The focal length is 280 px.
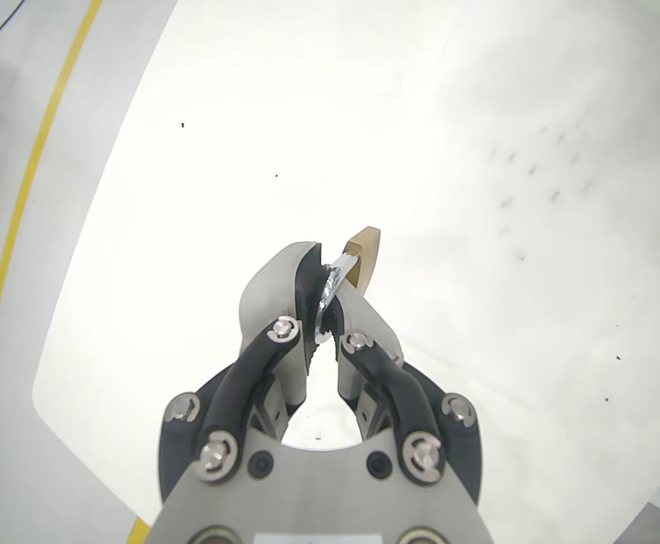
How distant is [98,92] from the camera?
3.819ft

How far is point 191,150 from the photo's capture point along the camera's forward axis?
0.873 ft

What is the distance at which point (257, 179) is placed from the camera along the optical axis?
253 millimetres

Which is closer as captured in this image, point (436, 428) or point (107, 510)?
point (436, 428)

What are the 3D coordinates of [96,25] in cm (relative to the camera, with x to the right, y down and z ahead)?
(-108.4, -114.4, 116.1)

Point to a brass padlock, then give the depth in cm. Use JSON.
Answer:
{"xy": [364, 254], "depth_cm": 13.0}

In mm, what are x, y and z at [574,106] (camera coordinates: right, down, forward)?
(178, -120, 193)

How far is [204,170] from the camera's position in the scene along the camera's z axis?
264 millimetres

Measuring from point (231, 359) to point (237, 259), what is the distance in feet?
0.317

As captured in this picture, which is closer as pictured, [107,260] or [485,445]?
[485,445]

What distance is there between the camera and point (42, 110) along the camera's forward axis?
1.262 meters

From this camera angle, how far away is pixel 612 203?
0.192 metres

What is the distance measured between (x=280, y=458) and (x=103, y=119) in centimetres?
163.7

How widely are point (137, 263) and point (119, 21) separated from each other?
5.150 feet

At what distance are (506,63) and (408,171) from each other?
107 millimetres

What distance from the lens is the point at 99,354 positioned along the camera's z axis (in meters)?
0.304

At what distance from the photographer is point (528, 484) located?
0.715 ft
